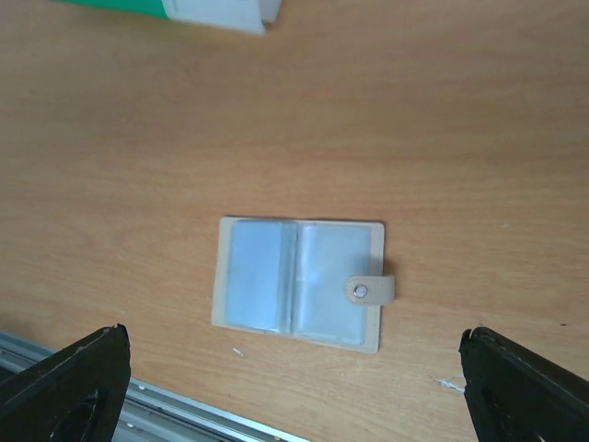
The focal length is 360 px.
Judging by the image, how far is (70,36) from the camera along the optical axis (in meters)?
0.488

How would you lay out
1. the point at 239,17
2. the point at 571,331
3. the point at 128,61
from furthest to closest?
the point at 128,61, the point at 239,17, the point at 571,331

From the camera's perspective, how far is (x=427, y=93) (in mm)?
290

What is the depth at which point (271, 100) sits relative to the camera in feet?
1.145

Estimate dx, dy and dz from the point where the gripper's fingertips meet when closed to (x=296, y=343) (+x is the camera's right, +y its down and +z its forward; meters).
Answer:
(0.004, 0.075, 0.219)

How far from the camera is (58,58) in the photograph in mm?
495

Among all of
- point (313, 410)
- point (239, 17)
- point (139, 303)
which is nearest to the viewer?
point (313, 410)

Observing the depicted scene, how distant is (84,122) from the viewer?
459mm

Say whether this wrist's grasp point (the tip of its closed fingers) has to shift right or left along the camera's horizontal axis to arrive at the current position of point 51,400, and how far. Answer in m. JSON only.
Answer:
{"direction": "left", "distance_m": 0.045}

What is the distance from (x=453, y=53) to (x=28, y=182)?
53.9cm

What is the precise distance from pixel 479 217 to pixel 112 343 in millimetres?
258

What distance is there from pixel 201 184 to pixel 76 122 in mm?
225

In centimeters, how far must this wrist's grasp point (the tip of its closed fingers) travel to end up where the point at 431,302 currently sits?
21.0

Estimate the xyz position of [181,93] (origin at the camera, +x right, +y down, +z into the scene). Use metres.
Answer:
(-0.121, -0.137, 0.397)

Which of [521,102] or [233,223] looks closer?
[521,102]

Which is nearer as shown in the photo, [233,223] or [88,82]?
[233,223]

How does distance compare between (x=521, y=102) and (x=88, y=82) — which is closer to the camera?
(x=521, y=102)

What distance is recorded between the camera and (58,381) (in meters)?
0.068

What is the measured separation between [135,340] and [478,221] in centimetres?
35.5

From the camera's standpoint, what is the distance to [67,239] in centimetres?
45.0

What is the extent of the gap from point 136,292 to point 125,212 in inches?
3.63

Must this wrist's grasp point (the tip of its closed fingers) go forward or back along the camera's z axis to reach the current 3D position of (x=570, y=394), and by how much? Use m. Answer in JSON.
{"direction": "back", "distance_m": 0.036}

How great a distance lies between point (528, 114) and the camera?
259 millimetres

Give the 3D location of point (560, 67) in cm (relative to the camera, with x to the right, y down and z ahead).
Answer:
(19.1, -10.7, 25.4)

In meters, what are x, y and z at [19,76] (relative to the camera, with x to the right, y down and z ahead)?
(-0.402, -0.209, 0.528)

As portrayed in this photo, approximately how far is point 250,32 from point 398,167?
8.22 inches

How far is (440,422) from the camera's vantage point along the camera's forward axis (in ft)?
0.866
